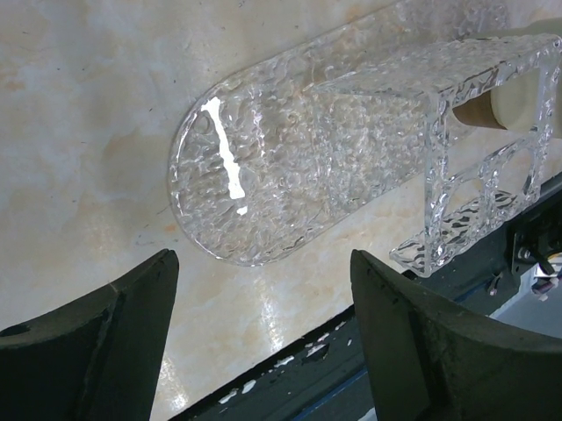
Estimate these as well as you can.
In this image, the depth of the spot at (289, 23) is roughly 207 mm.
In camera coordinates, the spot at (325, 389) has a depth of 319 mm.
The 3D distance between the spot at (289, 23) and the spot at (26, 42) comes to 128 mm.
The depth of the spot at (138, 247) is 198 mm.
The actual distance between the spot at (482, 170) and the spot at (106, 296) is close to 185 mm.
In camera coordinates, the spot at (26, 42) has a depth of 147 mm.
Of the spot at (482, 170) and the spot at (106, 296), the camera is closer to the spot at (106, 296).
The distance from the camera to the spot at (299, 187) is 243 mm.
